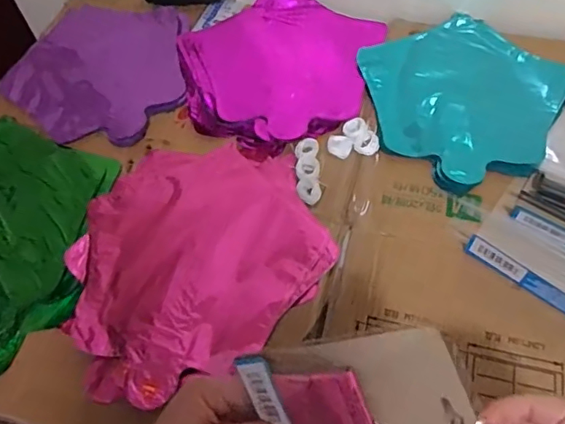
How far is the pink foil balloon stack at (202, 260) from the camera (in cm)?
51.0
